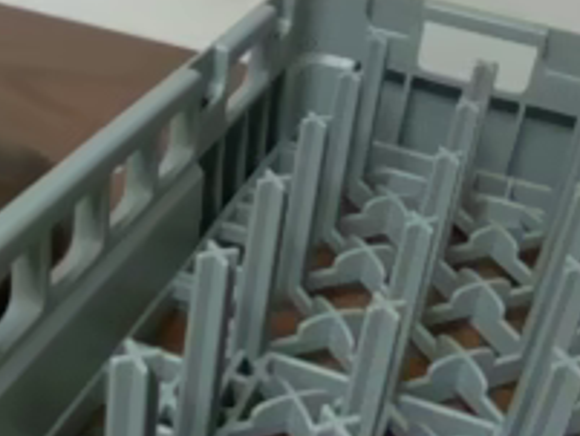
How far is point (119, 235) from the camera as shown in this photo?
0.334 metres

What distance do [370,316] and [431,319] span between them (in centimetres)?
8.4

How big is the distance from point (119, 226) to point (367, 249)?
0.130m

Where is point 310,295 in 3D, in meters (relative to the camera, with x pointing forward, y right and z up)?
(0.414, 0.009, -0.034)

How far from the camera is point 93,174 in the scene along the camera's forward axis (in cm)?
30.1

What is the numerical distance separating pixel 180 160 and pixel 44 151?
156mm

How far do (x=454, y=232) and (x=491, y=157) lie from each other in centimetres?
6.7

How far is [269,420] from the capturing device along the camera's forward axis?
330 millimetres

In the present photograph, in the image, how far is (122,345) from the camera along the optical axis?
0.355 m

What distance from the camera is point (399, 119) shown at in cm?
52.3

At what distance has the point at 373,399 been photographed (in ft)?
1.105

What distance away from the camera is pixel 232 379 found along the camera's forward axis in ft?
1.142

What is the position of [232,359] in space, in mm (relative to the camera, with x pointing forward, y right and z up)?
(359, -22, -54)

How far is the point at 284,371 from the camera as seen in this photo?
361 millimetres

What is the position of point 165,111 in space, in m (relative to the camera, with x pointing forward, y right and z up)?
(0.348, -0.046, 0.039)

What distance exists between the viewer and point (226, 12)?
2.088ft

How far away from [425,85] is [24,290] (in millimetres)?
294
